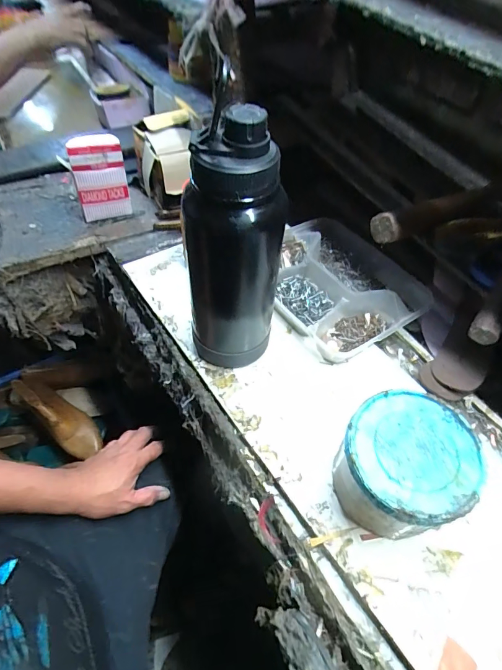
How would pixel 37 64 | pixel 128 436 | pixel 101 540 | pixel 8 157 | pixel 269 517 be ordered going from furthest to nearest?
pixel 37 64, pixel 8 157, pixel 128 436, pixel 101 540, pixel 269 517

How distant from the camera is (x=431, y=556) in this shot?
1.073ft

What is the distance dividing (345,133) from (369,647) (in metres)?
0.68

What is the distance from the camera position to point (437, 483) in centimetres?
28.7

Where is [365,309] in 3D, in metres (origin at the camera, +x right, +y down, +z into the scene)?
(0.146, -0.032, 0.487)

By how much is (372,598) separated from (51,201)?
695 mm

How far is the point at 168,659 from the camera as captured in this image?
0.79m

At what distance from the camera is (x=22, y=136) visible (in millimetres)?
753

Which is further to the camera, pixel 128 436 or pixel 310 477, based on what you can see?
pixel 128 436

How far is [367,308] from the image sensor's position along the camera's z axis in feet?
1.60

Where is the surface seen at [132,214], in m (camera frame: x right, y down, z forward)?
(-0.194, -0.197, 0.630)

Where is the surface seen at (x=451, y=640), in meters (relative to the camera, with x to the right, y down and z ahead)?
(0.153, 0.233, 0.293)

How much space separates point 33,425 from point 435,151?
101.7 cm

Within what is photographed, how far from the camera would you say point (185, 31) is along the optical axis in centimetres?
52.2

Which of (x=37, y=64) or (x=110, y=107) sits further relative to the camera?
(x=37, y=64)

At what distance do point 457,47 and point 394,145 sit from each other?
330mm

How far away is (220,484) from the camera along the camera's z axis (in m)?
0.41

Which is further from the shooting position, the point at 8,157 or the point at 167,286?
the point at 8,157

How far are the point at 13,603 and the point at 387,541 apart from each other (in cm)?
30.1

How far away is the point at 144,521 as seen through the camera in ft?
1.72

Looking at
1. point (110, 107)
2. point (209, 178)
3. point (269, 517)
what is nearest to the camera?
point (209, 178)

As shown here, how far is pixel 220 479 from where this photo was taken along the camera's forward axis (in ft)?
1.34

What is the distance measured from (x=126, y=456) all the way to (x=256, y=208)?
0.39m
